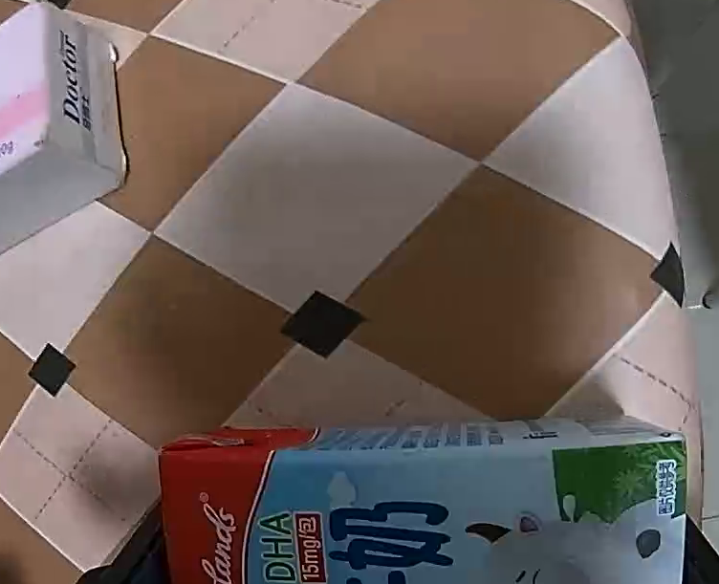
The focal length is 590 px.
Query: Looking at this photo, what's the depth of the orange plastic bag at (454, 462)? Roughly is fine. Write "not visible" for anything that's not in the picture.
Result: not visible
Query: What is the direct line distance between the table at (382, 156) and pixel (327, 112)? Roughly is fine. Write "not visible" for anything that's not in the picture.
Result: 2 cm
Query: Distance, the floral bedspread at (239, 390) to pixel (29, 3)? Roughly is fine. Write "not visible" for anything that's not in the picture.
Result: not visible
